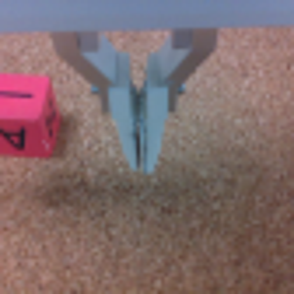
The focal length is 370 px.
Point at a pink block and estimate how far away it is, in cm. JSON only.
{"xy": [29, 117], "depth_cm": 19.7}
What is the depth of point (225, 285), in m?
0.18
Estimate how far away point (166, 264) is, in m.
0.19
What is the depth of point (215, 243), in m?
0.19
